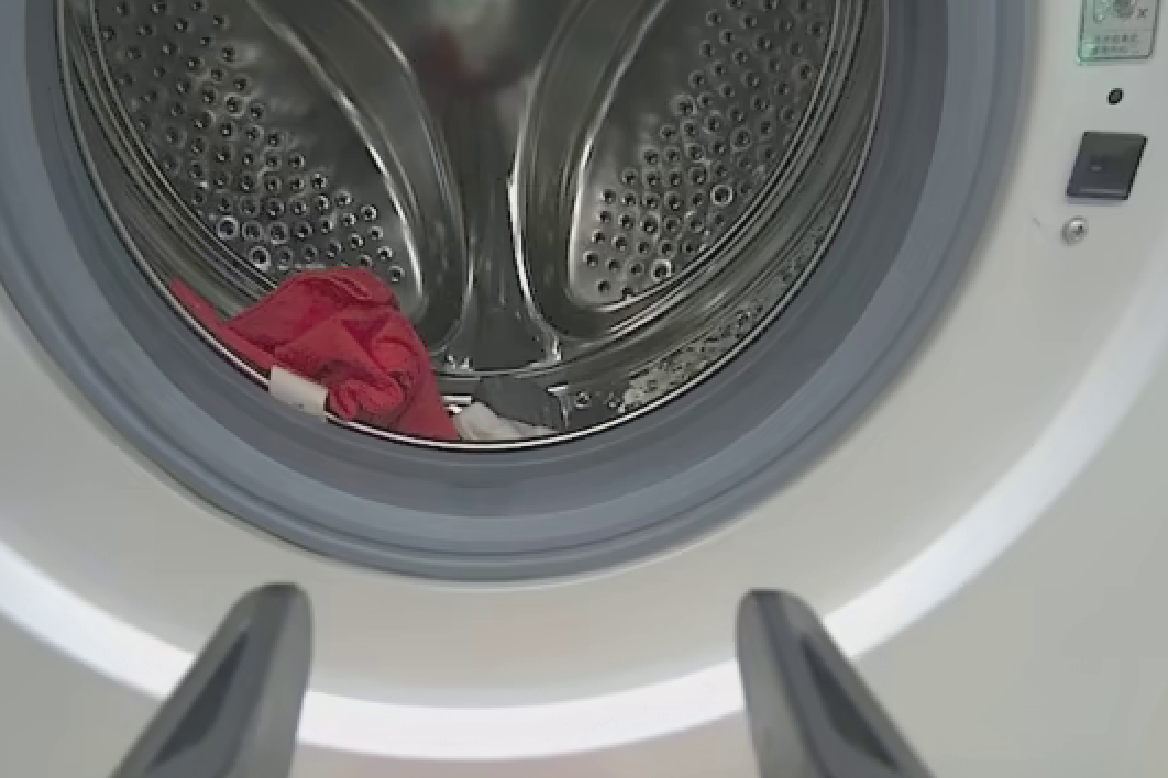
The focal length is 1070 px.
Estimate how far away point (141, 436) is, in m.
0.36
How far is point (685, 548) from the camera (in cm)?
40.6
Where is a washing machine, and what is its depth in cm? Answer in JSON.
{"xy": [946, 64], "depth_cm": 31.7}
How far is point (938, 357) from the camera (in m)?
0.37
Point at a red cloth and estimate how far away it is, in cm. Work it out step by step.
Position in the image: (331, 328)
Edges: (303, 375), (365, 271)
Size in the image = √((365 - 303)² + (375 - 271)²) = 121 px
Physical size ≈ 5.1 cm
Depth = focal length × physical size / size in the image = 1070 × 5.1 / 121 = 45.1 cm
